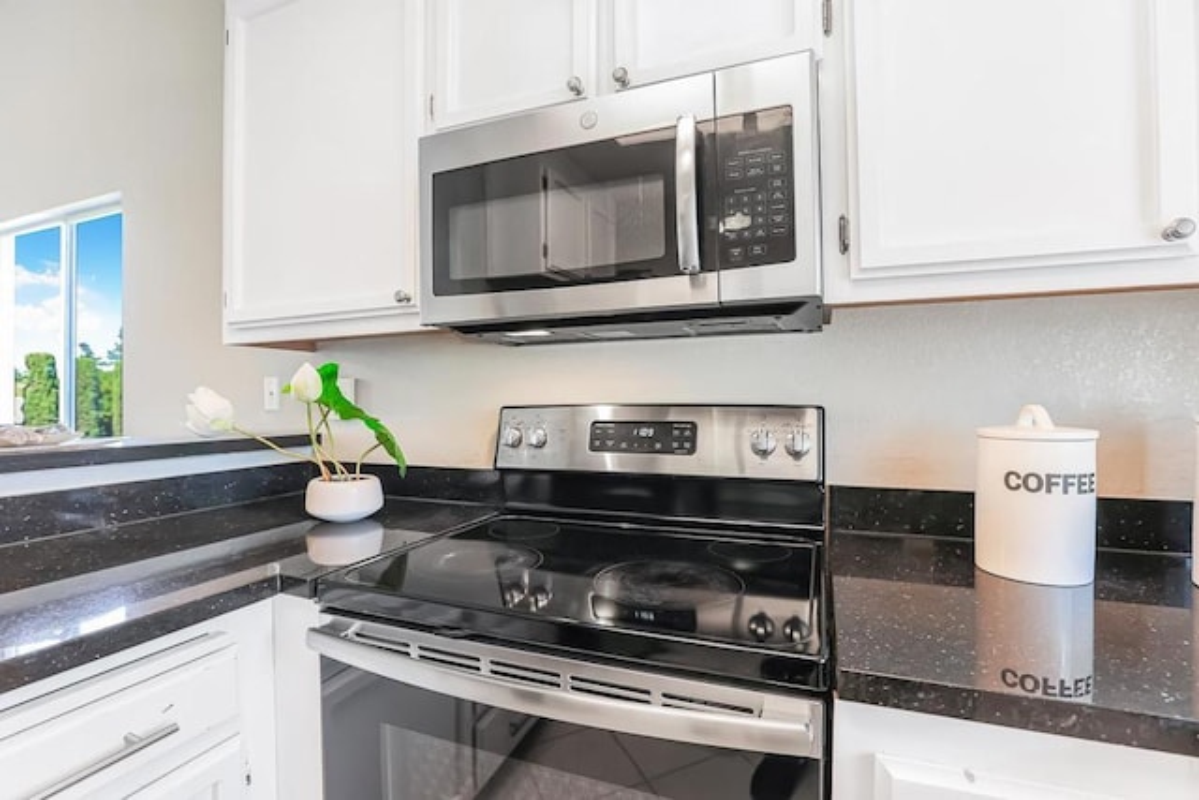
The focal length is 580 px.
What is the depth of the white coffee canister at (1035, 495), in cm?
87.3
